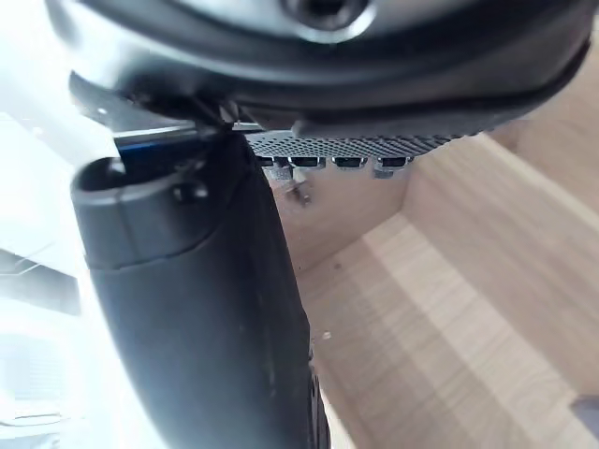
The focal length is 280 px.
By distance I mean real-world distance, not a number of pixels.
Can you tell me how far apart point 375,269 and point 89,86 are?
0.489m

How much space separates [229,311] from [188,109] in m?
0.040

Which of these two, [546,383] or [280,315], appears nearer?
[280,315]

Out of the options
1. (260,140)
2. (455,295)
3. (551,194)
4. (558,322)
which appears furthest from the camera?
(455,295)

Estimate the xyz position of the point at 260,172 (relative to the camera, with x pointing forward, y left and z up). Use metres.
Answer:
(0.067, 0.010, 0.013)

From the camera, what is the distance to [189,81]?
4.9 centimetres

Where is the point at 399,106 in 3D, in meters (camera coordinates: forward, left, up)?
(0.051, -0.017, 0.022)

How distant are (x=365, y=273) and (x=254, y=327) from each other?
1.503 ft

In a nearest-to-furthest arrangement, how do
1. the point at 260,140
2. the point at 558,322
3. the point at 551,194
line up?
the point at 260,140 → the point at 551,194 → the point at 558,322

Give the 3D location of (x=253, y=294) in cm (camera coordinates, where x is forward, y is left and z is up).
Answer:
(6.3, 1.1, -1.4)

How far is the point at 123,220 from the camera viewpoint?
5.0cm

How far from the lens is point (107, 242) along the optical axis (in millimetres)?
53

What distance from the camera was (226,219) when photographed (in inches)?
2.15

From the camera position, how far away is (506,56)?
46 mm

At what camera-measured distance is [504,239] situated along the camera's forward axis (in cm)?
34.8

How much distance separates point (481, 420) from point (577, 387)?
132mm

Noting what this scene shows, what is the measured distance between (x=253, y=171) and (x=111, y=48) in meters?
0.032

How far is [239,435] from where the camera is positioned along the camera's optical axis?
0.220ft

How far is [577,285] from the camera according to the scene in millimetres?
290

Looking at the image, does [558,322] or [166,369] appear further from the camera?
[558,322]

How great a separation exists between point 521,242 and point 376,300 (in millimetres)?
225

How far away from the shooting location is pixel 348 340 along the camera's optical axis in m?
0.449

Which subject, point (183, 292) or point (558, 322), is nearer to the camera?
point (183, 292)
